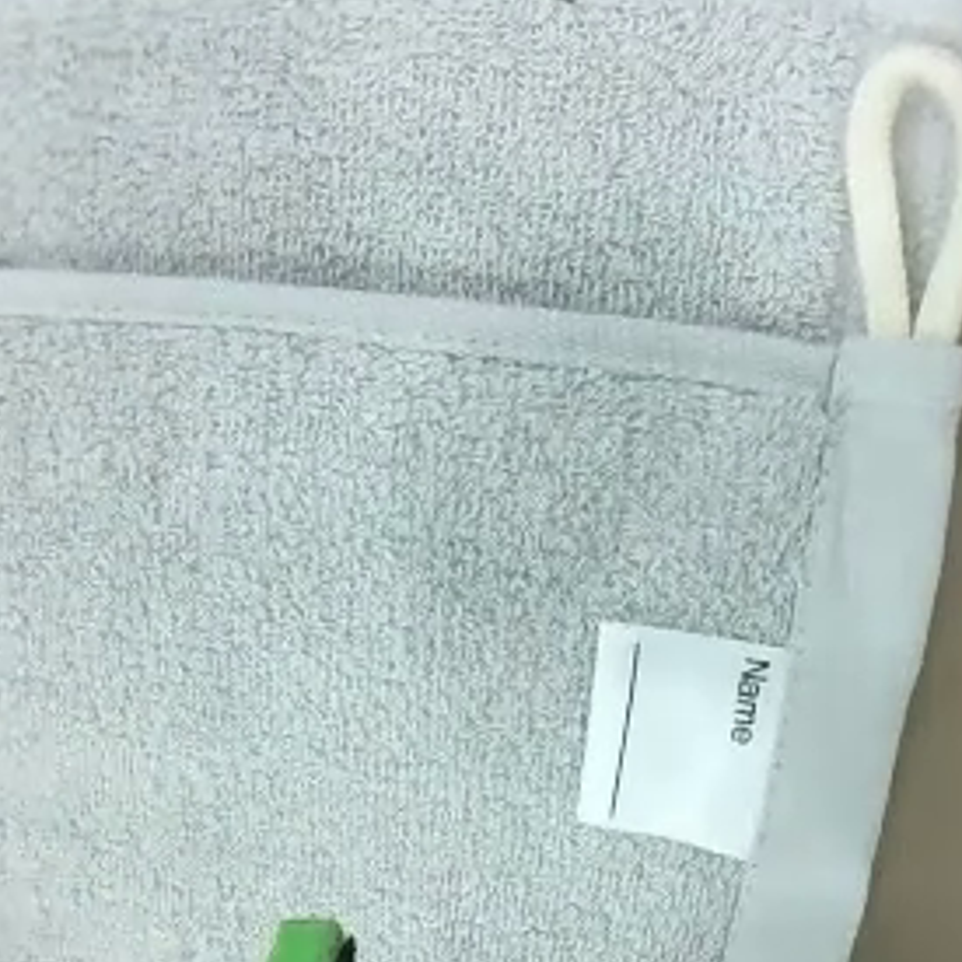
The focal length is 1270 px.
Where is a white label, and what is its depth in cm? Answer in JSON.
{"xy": [687, 708], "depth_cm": 18.1}
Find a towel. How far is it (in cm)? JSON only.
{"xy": [127, 411], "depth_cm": 17.7}
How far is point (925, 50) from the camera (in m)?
0.14
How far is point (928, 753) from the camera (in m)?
0.18
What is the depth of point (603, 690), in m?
0.18
